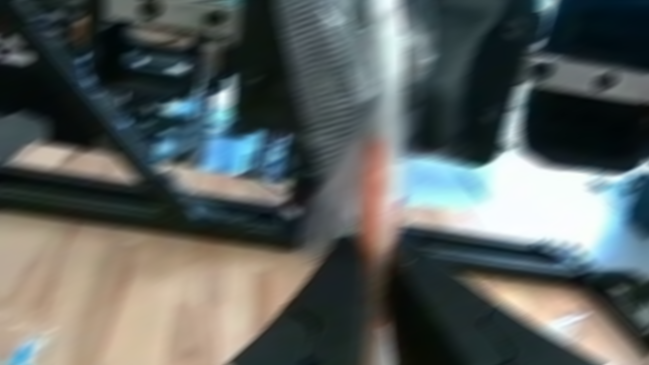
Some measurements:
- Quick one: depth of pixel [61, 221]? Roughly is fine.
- 56 centimeters
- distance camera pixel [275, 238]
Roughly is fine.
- 60 centimeters
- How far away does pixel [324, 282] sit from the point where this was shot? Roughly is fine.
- 8 centimeters
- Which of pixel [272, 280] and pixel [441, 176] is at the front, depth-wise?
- pixel [272, 280]
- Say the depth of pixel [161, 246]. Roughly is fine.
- 56 centimeters
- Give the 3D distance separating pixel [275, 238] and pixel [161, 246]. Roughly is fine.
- 12 centimeters
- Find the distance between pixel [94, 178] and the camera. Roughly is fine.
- 62 centimeters
